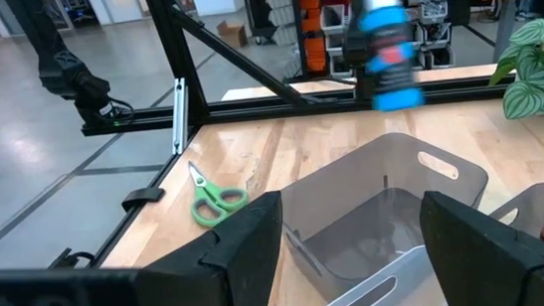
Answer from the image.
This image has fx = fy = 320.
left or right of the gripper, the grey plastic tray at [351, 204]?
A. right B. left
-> A
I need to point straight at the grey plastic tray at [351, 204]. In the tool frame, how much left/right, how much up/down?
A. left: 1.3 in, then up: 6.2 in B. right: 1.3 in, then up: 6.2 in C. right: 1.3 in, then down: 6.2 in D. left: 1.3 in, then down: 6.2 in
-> C
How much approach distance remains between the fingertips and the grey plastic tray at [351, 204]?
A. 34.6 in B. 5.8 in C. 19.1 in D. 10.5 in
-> D
